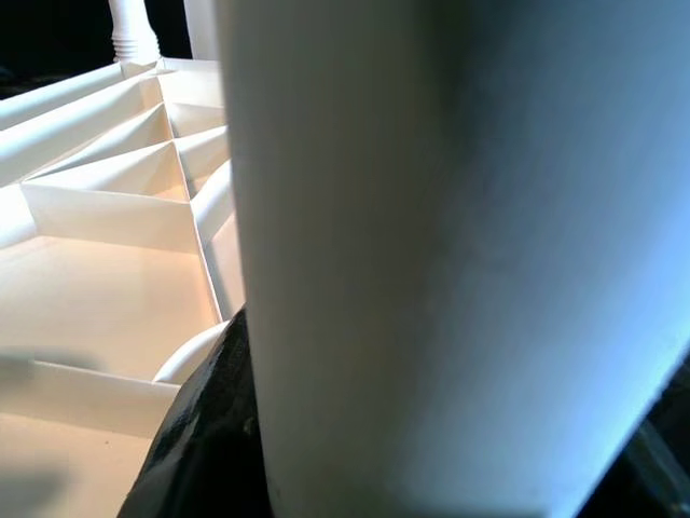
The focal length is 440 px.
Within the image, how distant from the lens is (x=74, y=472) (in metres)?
0.125

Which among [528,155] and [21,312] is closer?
[528,155]

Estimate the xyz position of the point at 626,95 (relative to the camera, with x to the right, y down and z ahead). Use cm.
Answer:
(2.6, -1.4, 3.9)

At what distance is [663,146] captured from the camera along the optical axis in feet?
0.133

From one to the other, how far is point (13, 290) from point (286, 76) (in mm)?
207

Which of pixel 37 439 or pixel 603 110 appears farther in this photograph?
pixel 37 439

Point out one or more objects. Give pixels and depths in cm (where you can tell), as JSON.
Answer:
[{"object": "underside", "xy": [109, 206]}, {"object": "leg", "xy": [453, 248], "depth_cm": 4.4}]

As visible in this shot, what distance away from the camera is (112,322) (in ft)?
0.586

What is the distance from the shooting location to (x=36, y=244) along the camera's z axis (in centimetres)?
21.6

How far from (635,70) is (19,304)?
223mm

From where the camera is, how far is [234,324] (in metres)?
0.077

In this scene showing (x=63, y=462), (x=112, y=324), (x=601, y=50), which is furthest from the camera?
(x=112, y=324)

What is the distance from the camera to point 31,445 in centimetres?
13.1

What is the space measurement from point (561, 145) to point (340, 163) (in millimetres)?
21

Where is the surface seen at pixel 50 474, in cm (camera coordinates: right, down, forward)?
(-8.5, 6.3, 12.5)

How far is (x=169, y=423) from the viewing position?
0.061 meters

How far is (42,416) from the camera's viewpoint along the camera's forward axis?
13.9 centimetres
